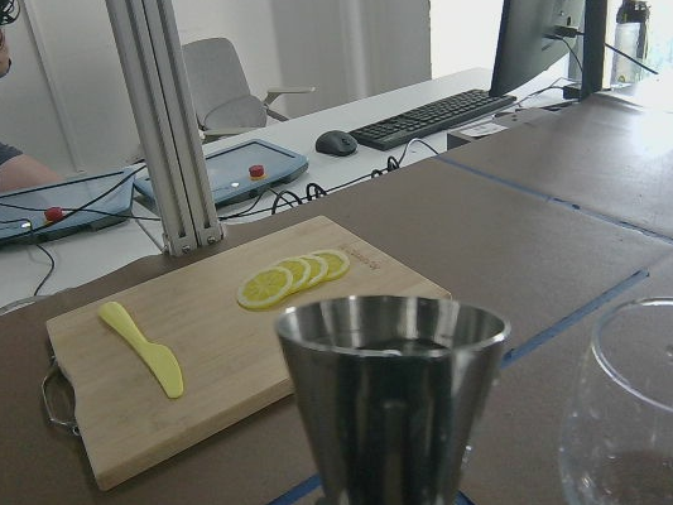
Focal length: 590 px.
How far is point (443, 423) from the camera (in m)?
0.168
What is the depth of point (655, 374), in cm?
22.1
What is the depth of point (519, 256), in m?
0.633
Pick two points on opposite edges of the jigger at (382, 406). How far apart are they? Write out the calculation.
True span: about 5.6 cm
Edge pixels: (298, 406), (482, 406)
Span in pixels = 482 - 298 = 184 px
